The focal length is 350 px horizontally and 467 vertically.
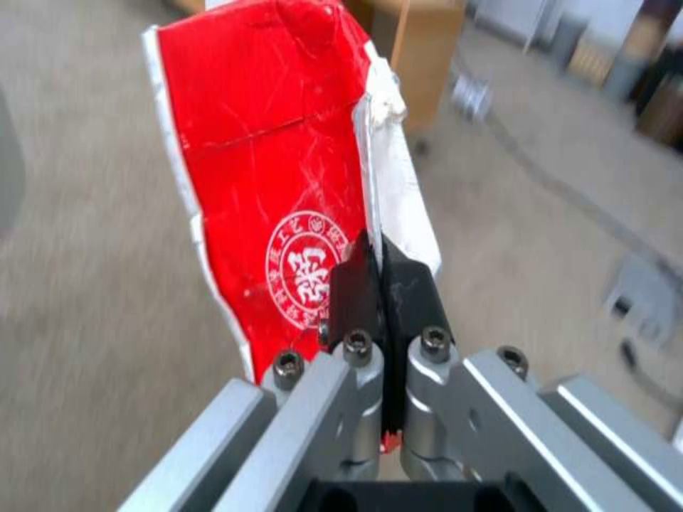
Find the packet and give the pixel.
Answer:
[274,171]

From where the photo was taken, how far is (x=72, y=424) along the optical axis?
18.64 inches

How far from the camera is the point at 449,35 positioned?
886 millimetres

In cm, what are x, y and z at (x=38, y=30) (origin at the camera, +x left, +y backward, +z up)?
(100.6, -115.7, 55.9)

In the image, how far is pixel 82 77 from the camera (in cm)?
104.2

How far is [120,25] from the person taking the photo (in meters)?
1.34

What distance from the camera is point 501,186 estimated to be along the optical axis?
4.010 ft

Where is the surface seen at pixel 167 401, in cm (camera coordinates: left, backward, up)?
(26.2, -52.1, -16.5)

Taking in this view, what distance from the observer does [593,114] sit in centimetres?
208.6

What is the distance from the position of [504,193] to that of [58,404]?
1.23 m

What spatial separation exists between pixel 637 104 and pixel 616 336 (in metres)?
2.08

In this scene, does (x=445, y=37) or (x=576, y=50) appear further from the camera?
(x=576, y=50)

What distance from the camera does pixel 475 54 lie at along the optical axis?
2.42 m

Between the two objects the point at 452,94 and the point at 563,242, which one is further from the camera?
the point at 452,94

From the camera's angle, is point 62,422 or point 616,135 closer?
point 62,422

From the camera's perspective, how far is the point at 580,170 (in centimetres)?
148.8

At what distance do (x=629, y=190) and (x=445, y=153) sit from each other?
0.85 metres

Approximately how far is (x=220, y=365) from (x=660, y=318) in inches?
39.67
